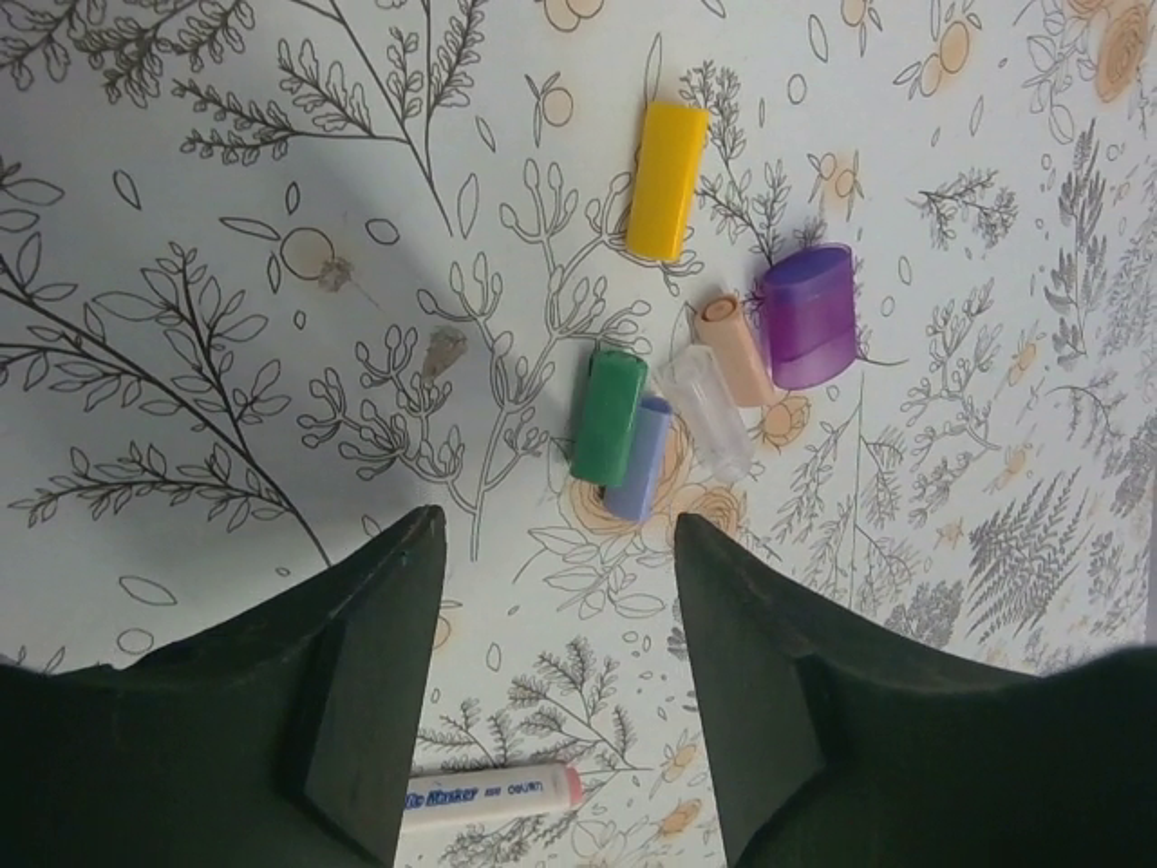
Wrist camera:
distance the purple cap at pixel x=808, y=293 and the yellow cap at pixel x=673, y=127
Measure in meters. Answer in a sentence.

It comes to 0.058m.

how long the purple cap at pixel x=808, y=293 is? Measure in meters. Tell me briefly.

Best guess, 0.035m.

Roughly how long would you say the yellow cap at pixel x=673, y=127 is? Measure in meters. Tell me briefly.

Best guess, 0.030m.

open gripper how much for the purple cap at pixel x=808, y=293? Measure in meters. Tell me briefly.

Around 0.024m across.

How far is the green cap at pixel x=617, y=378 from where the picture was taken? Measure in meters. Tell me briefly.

Depth: 0.158m.

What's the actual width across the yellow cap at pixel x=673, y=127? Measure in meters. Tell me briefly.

The yellow cap at pixel x=673, y=127: about 0.012m.

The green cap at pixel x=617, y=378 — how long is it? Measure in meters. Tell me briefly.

Roughly 0.032m at its longest.

